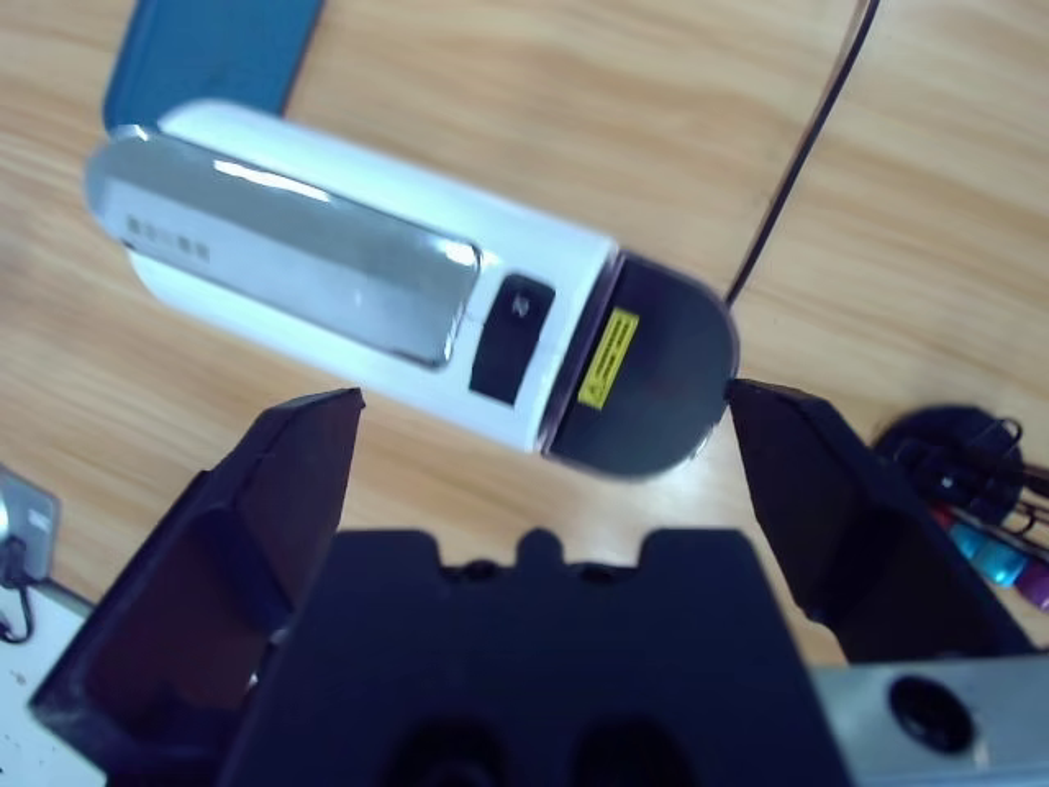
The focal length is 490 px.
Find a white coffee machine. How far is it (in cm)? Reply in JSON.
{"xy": [354, 272], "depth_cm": 18.2}
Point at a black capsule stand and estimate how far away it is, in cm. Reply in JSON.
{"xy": [969, 468], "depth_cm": 34.5}
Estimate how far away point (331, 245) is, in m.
0.183
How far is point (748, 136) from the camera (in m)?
0.356
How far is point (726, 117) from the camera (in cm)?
35.6
